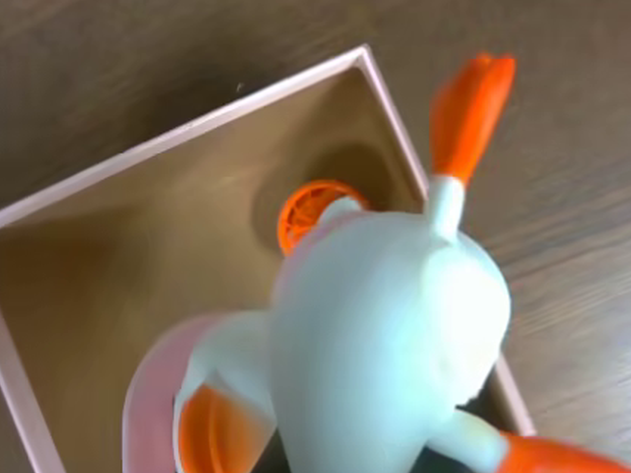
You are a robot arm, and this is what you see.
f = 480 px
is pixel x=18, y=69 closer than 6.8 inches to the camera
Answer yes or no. No
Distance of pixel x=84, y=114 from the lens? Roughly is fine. The depth is 30 centimeters.
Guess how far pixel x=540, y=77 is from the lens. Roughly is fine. The depth is 27 centimeters.
